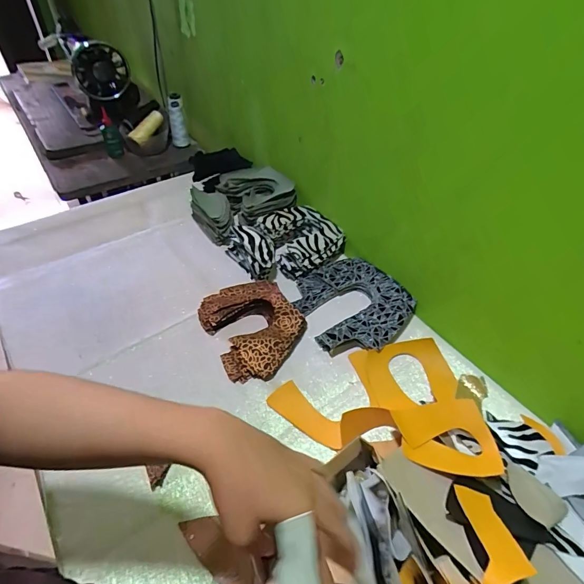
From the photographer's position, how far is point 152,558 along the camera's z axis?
45.2cm

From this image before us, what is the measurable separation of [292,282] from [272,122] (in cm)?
60.0

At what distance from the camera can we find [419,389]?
0.588m

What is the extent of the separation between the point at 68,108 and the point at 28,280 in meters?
0.808

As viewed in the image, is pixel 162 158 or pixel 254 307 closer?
pixel 254 307

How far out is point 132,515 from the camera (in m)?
0.475

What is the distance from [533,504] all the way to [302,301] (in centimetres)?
42.5

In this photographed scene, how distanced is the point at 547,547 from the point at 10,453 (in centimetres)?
52.9

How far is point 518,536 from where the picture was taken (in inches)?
16.85

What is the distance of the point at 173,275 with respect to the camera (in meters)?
0.769

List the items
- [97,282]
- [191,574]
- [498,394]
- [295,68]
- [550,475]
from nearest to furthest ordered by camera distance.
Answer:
1. [191,574]
2. [550,475]
3. [498,394]
4. [97,282]
5. [295,68]

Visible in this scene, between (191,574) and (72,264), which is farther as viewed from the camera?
(72,264)

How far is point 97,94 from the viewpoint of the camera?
1080mm

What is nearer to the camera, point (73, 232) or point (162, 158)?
point (73, 232)

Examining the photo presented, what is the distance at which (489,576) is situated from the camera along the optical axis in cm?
35.7

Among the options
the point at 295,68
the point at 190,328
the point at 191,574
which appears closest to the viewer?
the point at 191,574

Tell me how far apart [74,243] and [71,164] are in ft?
1.229

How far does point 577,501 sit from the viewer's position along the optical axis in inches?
18.82

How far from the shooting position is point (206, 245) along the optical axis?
0.829 meters

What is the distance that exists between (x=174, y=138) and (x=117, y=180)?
22.8 cm

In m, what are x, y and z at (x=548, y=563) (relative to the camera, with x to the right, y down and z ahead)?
(0.267, 0.282, 0.412)

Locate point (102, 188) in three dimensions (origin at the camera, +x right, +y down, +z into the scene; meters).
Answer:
(-0.482, -0.262, 1.006)

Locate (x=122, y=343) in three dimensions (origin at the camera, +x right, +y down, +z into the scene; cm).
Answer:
(-28.1, 8.5, 65.6)
